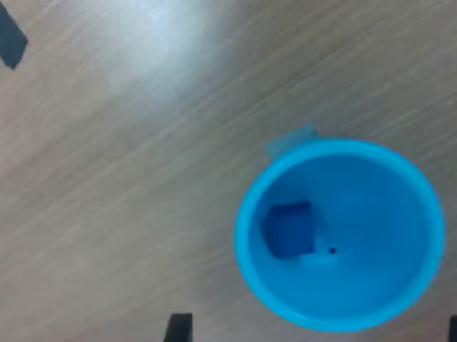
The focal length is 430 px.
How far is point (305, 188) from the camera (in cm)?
27.8
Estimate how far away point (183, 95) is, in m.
0.283
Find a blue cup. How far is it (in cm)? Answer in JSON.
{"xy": [378, 220], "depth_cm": 26.7}
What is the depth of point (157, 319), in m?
0.324
